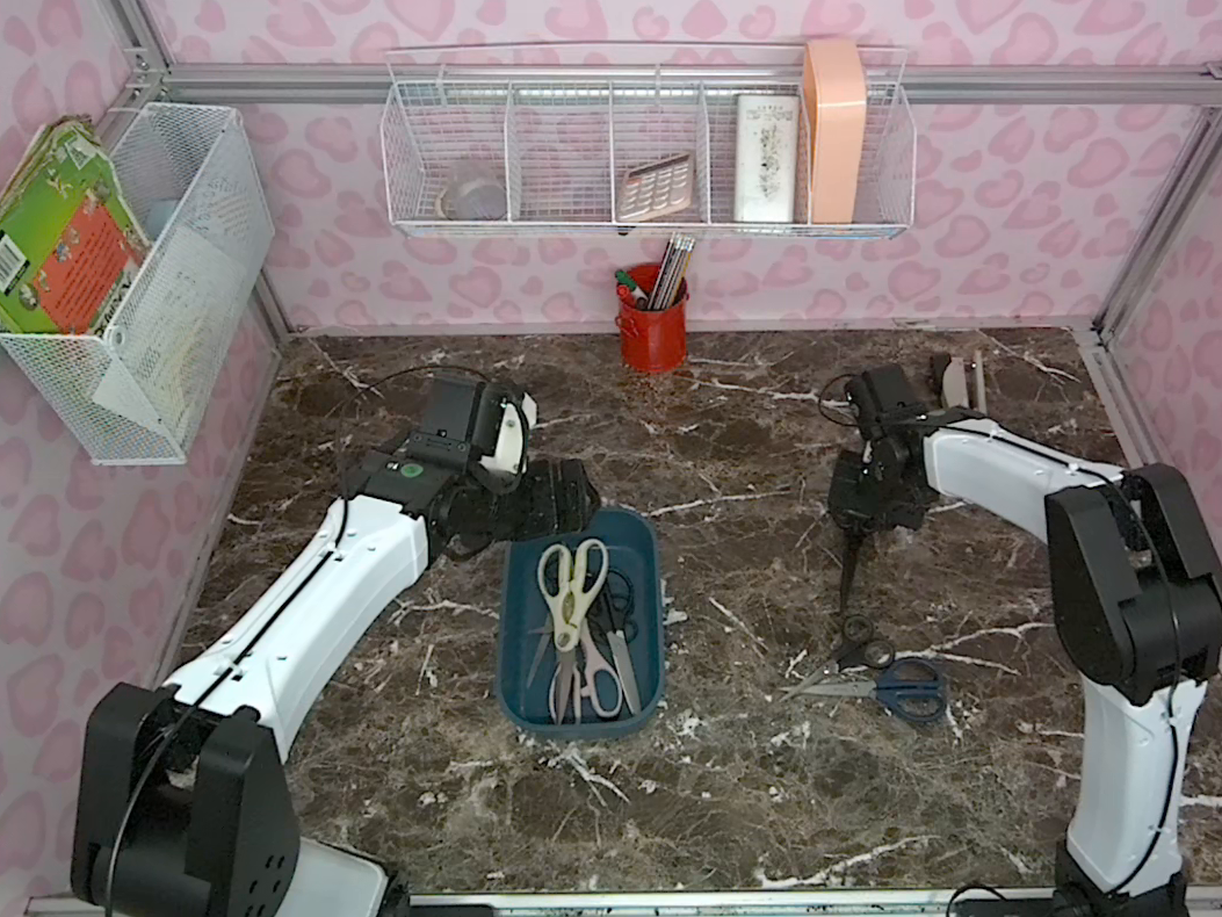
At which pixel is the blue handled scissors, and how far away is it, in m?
(860, 666), 0.918 m
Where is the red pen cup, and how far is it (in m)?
(650, 341), 1.174 m
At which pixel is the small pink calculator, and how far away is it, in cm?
(655, 189), 96.1 cm
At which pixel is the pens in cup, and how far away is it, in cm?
(674, 267), 113.9 cm
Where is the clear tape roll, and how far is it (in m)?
(468, 200), 0.945 m
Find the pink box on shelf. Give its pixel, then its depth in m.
(836, 92), 0.826 m
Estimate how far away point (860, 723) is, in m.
0.88
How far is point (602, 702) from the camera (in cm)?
88.4
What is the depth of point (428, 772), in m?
0.85
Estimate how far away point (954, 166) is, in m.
1.08
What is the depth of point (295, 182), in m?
1.10
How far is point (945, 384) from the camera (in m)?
1.14
